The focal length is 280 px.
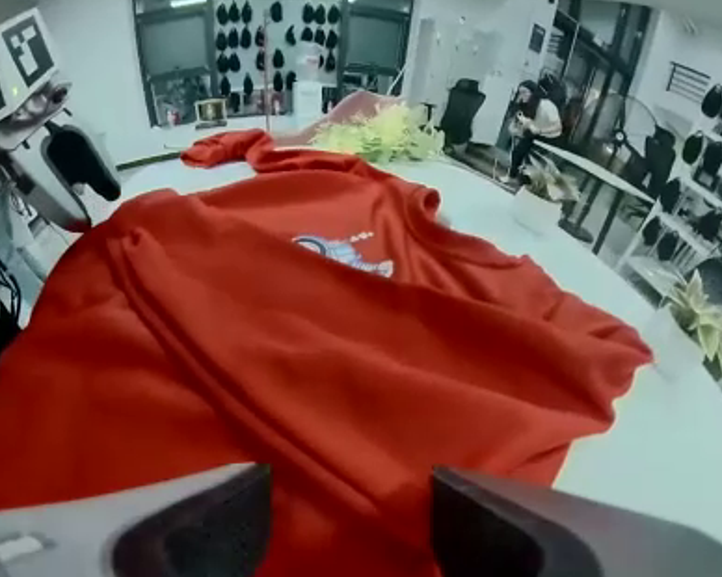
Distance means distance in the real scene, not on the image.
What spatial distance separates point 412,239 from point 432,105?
13.643 feet

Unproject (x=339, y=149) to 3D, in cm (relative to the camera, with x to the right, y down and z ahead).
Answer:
(-3.2, -22.1, 43.1)

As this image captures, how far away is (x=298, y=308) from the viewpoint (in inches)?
6.80

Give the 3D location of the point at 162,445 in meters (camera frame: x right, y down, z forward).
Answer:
(-0.094, 0.072, 0.100)

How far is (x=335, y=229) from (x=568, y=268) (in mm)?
256

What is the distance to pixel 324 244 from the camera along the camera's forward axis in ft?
0.784

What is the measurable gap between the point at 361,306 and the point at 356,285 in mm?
17

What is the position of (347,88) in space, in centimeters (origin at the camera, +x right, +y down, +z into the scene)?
(-16.3, -284.6, 362.8)

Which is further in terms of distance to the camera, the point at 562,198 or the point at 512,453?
the point at 562,198

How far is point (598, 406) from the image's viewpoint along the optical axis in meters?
0.120

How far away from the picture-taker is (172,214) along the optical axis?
22.4cm

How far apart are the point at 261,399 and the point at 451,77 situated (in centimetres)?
446.7

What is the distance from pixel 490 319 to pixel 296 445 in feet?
0.426

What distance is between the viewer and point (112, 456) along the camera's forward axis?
3.53 inches

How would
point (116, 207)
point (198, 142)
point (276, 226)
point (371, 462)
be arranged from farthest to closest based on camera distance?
point (198, 142) > point (116, 207) > point (276, 226) > point (371, 462)

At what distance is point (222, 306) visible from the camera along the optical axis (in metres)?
0.166

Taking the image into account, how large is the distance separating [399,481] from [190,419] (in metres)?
0.103

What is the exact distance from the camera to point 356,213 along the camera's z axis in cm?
28.8

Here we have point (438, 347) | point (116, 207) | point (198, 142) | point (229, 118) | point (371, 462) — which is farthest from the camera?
point (229, 118)

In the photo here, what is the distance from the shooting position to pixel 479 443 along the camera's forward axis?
11.2 centimetres

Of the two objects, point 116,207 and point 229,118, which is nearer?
point 116,207

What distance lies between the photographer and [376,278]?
0.190 meters
